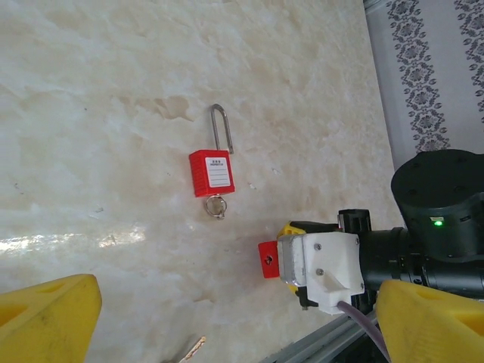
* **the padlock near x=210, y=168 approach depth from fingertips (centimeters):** 20.3
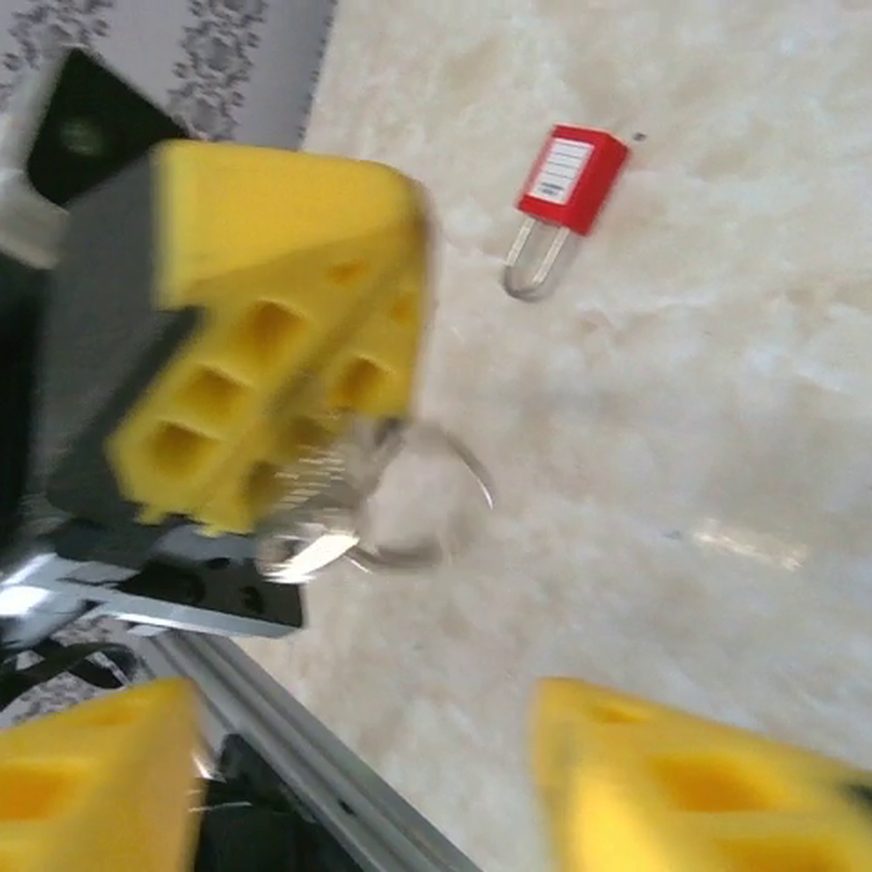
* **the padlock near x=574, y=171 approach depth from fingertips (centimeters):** 29.6
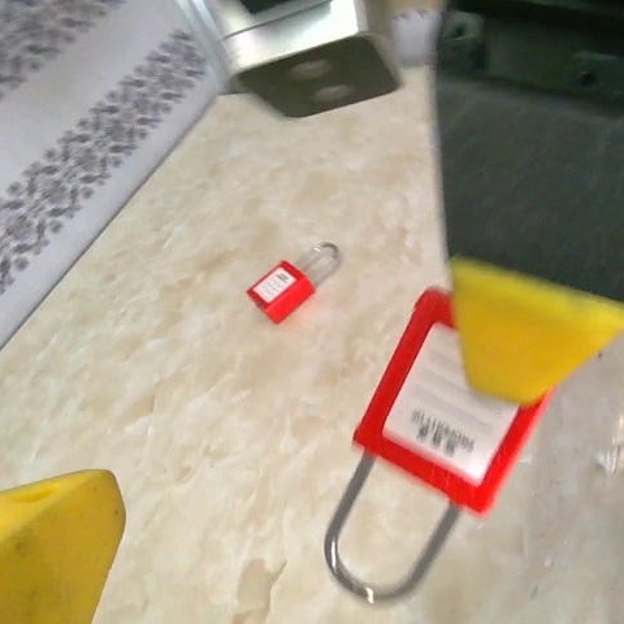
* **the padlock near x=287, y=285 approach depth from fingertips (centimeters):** 32.6
